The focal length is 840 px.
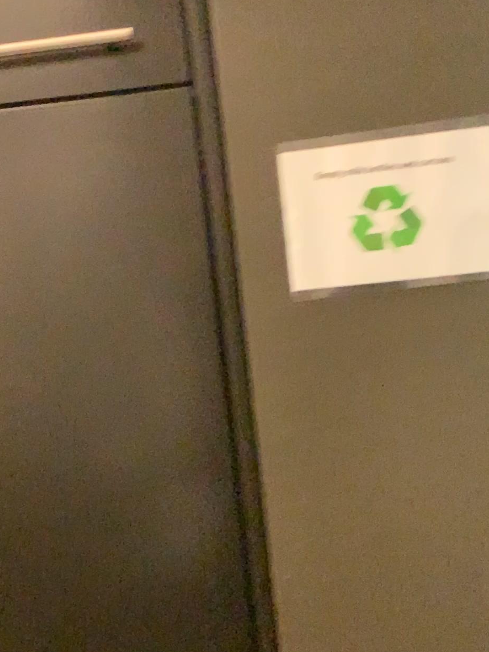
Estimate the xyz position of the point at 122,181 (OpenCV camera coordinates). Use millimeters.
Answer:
(-120, -142, 822)

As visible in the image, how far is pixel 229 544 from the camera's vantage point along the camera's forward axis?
867mm

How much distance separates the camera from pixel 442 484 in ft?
2.74

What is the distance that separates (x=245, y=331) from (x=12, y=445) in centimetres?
27

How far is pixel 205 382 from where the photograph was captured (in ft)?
2.76

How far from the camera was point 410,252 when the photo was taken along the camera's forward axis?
2.65 ft

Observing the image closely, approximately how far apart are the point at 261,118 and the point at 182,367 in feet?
0.84

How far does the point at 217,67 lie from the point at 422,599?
567 millimetres

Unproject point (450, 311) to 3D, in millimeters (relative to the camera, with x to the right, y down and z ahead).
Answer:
(199, -14, 812)

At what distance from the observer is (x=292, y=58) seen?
793mm

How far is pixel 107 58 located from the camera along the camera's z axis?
0.81 metres

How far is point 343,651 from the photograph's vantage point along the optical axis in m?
0.87

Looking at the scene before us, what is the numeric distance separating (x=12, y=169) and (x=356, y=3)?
1.20 ft

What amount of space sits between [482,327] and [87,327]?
15.3 inches

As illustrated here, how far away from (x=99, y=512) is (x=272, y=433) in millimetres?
198

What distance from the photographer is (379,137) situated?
2.60 feet

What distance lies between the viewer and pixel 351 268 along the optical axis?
0.81 metres

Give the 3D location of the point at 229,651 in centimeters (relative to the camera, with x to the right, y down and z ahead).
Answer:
(-2, 34, 88)
